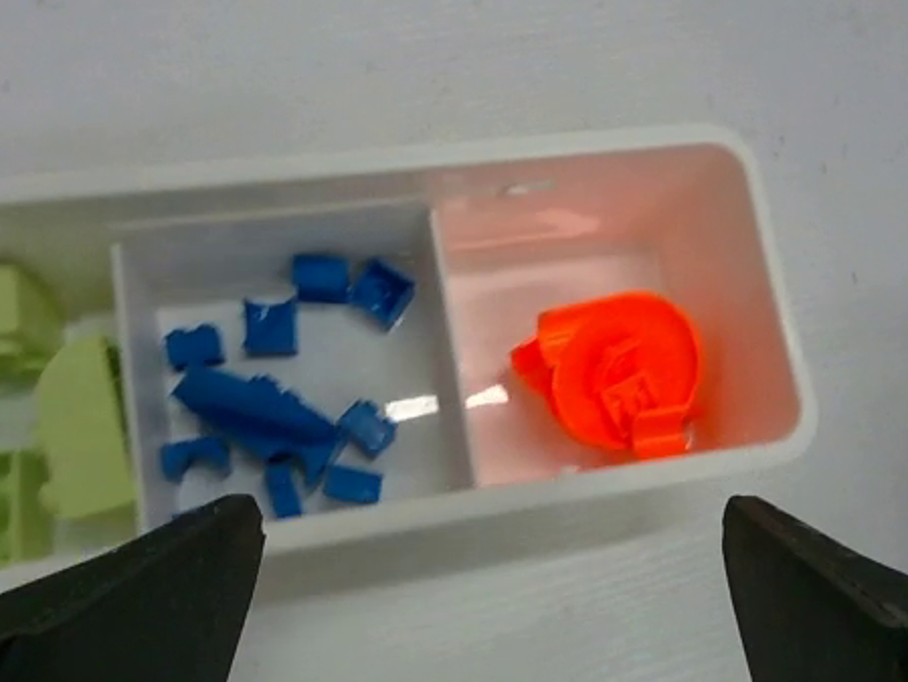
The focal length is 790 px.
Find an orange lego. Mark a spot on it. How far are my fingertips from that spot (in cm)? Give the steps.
Where the fingertips would meet: at (501, 514), depth: about 14.9 cm
Orange lego: at (613, 369), depth: about 23.6 cm
Forward = object depth - fingertip depth = 23.6 - 14.9 = 8.7 cm
Right of the fingertips: about 3.0 cm
Down from the fingertips: about -3.4 cm
Distance = sqrt(forward^2 + right^2 + down^2) = sqrt(8.7^2 + 3.0^2 + (-3.4)^2) = 9.8 cm
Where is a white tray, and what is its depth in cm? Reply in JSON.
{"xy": [771, 328], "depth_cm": 21.8}
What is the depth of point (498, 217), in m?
0.24
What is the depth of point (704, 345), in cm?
25.3
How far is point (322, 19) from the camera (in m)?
0.28
